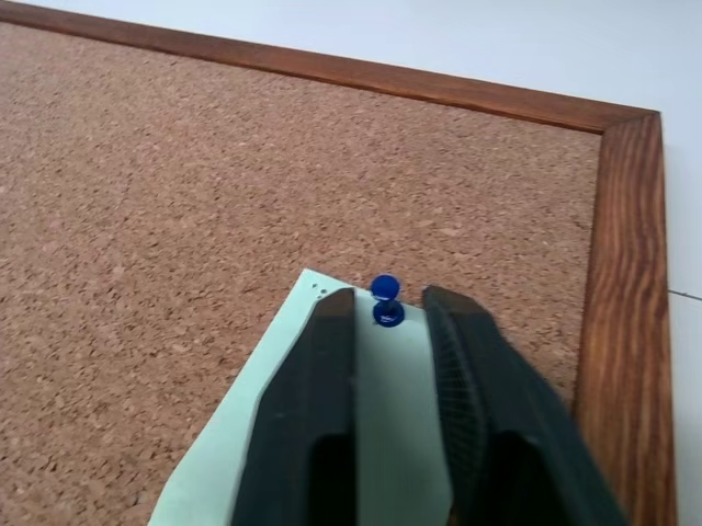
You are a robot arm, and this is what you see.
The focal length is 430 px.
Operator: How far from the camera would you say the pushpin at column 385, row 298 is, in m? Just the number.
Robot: 0.098
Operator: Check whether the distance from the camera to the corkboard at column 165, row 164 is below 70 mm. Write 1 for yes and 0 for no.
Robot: 0
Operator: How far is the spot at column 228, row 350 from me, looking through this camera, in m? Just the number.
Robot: 0.100
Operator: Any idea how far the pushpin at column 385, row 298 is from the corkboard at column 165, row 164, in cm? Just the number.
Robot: 9.3
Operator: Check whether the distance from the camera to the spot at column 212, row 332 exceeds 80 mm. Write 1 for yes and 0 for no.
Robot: 1
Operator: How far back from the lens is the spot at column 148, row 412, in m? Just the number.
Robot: 0.092
